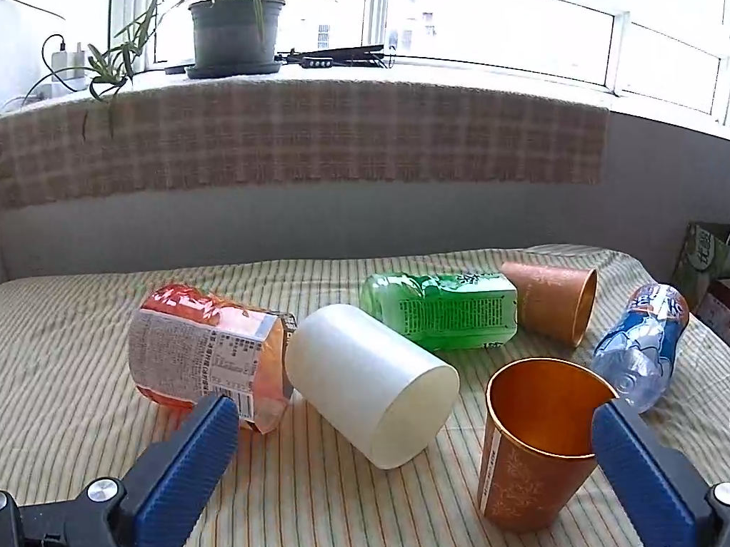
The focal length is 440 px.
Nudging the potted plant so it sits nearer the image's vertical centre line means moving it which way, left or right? right
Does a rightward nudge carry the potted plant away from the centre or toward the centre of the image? toward the centre
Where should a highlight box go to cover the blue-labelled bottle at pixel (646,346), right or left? right
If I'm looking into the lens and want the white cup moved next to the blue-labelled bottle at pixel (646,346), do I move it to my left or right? left
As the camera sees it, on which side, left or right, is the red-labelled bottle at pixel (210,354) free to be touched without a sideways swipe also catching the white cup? left
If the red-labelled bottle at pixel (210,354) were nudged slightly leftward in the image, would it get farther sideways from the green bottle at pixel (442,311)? yes
